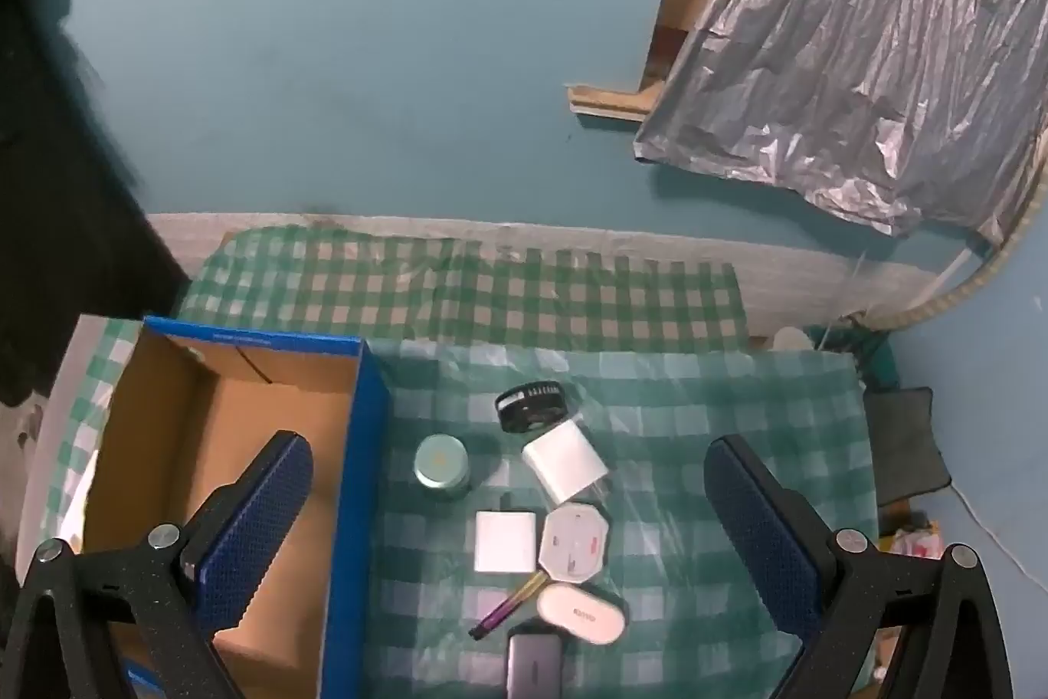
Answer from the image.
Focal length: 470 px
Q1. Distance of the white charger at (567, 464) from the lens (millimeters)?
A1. The camera is 380 mm from the white charger at (567, 464).

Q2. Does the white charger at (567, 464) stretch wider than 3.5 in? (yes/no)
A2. no

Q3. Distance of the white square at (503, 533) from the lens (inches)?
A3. 13.8 in.

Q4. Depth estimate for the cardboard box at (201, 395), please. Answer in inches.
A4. Maybe 16.5 in.

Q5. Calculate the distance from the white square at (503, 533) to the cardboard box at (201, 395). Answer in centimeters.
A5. Straight line: 34.0 cm.

